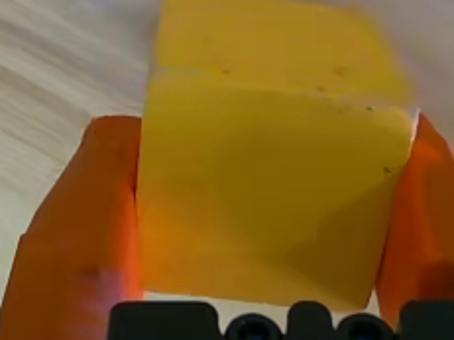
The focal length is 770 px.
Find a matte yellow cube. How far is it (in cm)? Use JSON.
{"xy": [282, 114], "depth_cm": 11.9}
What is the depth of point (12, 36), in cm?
17.3
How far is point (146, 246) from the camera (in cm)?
13.1
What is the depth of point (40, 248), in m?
0.107
